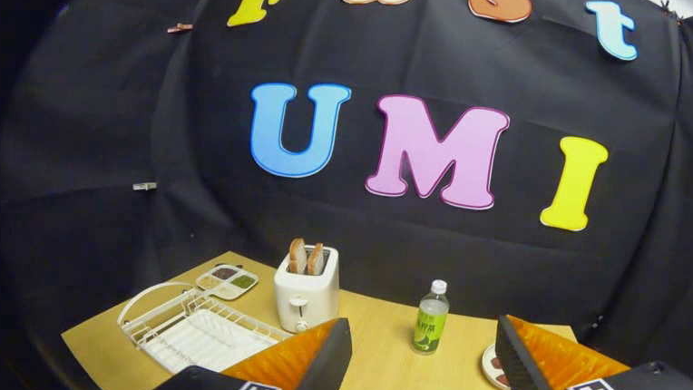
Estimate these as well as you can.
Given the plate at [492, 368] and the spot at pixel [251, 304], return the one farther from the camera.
the spot at pixel [251, 304]
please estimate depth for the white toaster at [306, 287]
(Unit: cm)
~55.9 cm
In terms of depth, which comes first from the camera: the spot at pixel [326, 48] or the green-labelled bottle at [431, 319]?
the green-labelled bottle at [431, 319]
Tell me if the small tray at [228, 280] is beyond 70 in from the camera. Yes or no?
no
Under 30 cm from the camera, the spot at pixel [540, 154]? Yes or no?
no
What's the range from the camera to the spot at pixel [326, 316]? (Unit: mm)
~592 mm
